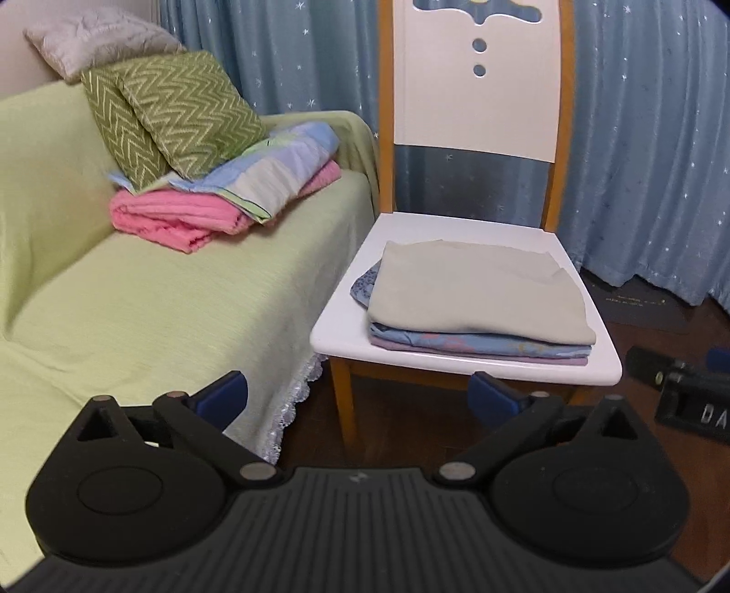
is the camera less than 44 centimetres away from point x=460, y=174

No.

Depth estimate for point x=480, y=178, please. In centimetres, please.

The camera sees point x=480, y=178 at a depth of 102.0 centimetres.

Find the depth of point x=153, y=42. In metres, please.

The estimated depth of point x=153, y=42 from the camera is 0.660 metres.

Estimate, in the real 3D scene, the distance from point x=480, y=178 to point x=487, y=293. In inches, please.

The estimated distance from point x=487, y=293 to point x=480, y=178 is 30.9 inches.

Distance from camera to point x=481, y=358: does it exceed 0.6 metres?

No.

